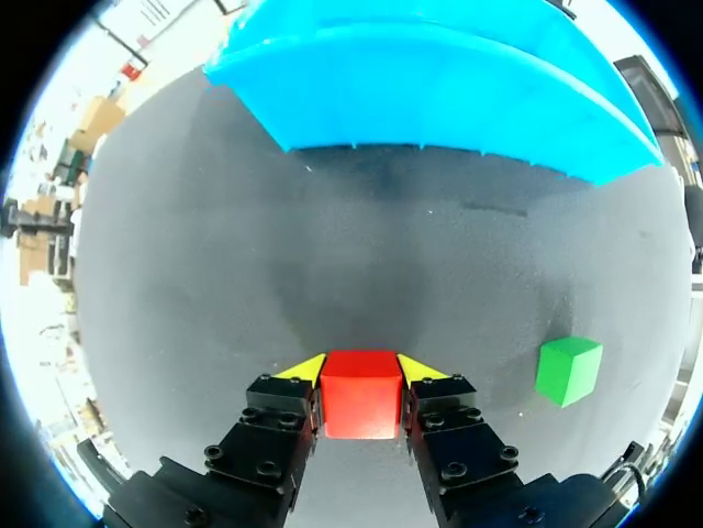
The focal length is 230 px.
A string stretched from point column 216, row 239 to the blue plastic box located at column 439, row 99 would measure 0.127m.
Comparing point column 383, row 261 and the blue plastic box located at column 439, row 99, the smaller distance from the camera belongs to the blue plastic box located at column 439, row 99.
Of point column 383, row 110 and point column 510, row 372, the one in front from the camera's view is point column 383, row 110.
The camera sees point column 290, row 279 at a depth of 0.107m.
